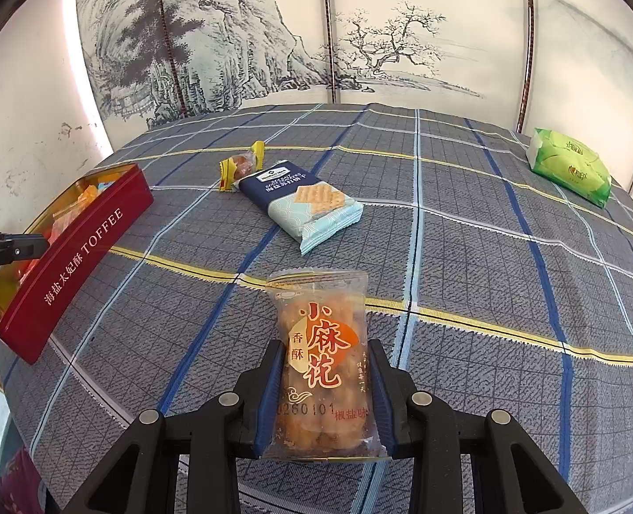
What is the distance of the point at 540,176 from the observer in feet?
0.870

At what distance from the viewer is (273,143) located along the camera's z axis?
352 mm

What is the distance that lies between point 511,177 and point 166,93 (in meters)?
0.969

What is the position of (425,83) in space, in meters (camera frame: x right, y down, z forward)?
(0.260, -0.431, 0.523)

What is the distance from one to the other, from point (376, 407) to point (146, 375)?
12.5 centimetres

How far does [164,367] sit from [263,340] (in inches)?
2.38

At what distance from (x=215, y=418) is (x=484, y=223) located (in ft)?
0.741

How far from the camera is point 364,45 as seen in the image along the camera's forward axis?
51.2cm

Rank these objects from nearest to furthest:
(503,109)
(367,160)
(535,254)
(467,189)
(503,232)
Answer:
(535,254), (503,232), (467,189), (367,160), (503,109)

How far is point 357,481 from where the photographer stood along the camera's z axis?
3.19 inches

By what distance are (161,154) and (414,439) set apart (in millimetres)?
528

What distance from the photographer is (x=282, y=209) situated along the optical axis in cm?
19.6

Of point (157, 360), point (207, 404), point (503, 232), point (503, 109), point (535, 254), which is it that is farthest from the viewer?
point (503, 109)

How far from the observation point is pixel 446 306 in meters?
0.141

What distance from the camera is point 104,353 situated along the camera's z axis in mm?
131

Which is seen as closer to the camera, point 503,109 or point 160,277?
point 160,277

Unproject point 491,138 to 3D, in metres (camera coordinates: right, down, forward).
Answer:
(0.293, -0.208, 0.359)

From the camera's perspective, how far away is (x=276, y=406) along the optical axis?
0.086 m

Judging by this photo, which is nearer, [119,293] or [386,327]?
[386,327]

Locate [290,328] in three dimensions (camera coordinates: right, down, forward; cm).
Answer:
(-1.2, 3.1, 11.4)

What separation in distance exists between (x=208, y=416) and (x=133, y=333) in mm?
119

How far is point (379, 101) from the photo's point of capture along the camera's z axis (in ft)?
1.968

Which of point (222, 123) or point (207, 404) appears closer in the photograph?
point (207, 404)
